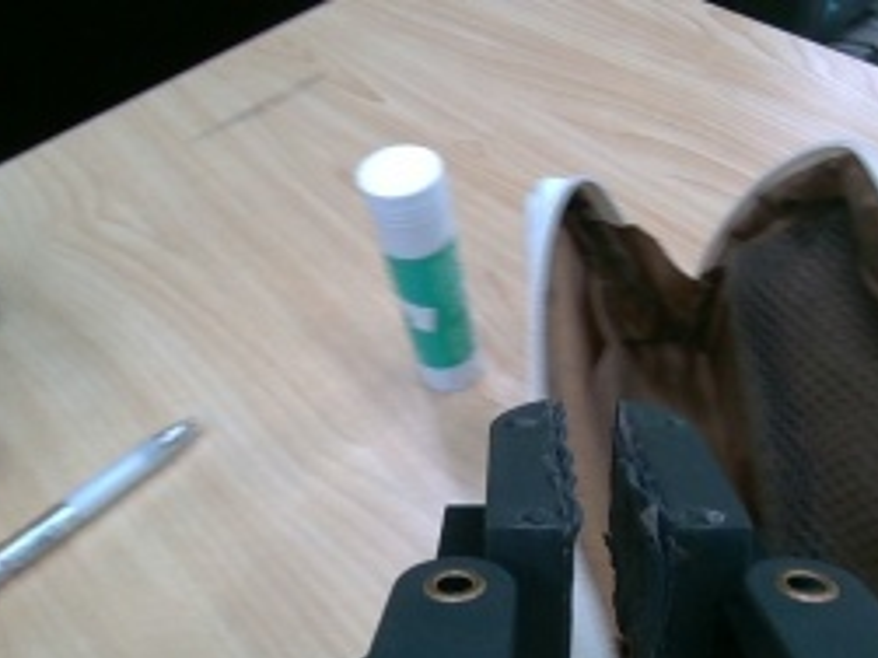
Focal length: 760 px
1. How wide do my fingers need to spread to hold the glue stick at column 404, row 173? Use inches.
1 inch
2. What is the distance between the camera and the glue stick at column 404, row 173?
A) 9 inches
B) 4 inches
A
